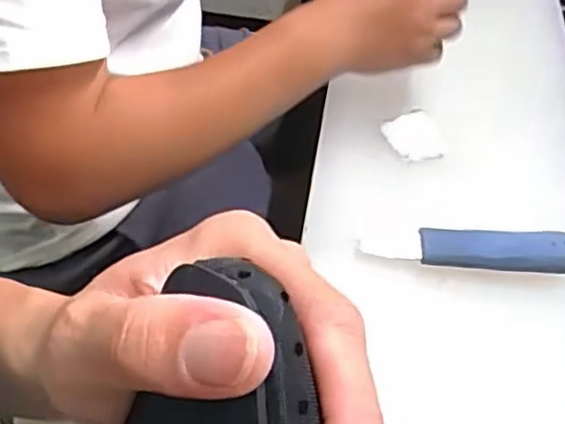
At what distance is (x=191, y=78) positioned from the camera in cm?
48.8

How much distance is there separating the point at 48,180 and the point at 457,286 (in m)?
0.295

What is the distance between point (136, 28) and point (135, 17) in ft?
0.057

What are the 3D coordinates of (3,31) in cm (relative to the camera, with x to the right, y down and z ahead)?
(-15.4, -10.0, 38.0)

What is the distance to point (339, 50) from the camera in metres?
0.517

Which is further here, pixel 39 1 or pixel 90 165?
pixel 90 165

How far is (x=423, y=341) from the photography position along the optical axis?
478 mm

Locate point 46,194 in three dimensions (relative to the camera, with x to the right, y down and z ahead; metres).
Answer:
(-0.162, -0.012, 0.472)

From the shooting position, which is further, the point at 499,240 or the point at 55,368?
the point at 499,240

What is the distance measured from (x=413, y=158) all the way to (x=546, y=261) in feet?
0.444

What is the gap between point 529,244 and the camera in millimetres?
506

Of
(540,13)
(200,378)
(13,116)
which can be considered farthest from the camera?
(540,13)

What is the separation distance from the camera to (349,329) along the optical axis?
0.188 m

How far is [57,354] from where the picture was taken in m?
0.189

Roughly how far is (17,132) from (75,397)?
286mm

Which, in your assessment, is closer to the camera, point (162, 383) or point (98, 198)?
point (162, 383)

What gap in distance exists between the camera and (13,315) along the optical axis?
0.898 ft

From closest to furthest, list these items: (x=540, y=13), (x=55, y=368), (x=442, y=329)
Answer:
1. (x=55, y=368)
2. (x=442, y=329)
3. (x=540, y=13)

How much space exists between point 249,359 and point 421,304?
1.159 ft

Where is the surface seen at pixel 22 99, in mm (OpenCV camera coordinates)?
(-162, -70, 429)

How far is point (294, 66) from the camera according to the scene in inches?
19.39

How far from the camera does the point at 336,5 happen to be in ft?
1.714

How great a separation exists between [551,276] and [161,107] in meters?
0.305
